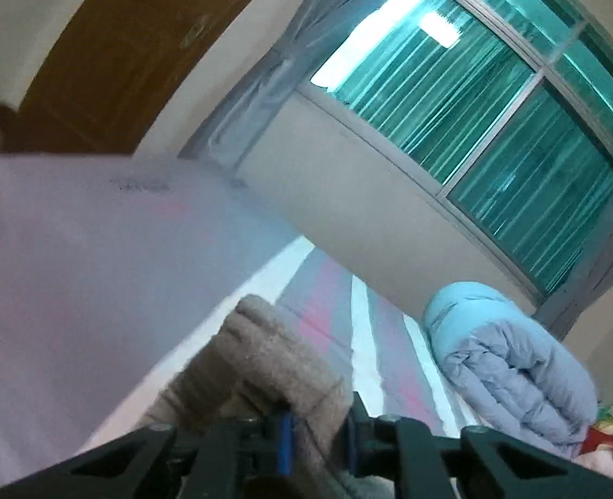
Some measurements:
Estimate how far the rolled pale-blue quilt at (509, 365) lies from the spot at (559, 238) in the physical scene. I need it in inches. Roughly 47.2 inches in a straight line.
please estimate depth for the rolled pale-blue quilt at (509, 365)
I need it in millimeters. Around 900 millimeters.
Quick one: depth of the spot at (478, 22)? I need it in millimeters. Roughly 1600 millimeters.
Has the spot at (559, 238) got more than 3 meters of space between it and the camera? Nope
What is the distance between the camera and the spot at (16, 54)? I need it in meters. The spot at (16, 54) sits about 1.466 meters away.
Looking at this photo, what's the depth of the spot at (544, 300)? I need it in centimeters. Roughly 176.1 centimeters.
